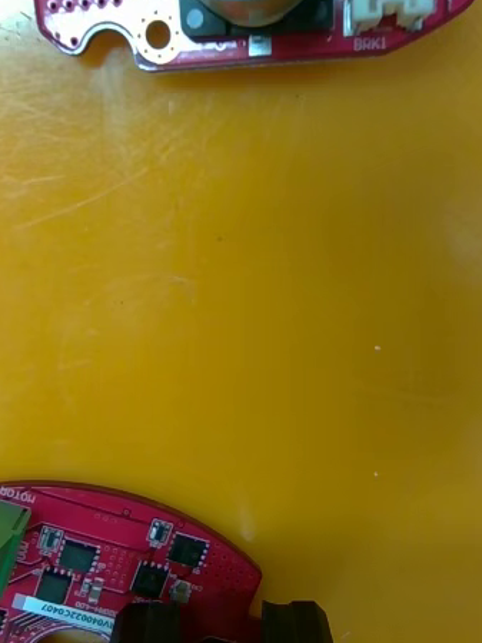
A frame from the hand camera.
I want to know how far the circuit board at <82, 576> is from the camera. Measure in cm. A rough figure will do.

Depth: 10 cm.

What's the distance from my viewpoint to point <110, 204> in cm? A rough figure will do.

8 cm.

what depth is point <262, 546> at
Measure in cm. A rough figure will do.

10 cm.

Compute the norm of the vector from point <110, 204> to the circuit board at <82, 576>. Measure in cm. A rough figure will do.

It's about 6 cm.

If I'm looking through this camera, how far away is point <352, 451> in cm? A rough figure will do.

Estimated at 10 cm.

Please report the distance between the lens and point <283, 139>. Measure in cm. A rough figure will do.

About 8 cm from the camera.

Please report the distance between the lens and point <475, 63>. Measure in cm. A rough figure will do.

Looks like 8 cm.

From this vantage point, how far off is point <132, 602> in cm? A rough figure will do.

Somewhere near 10 cm.

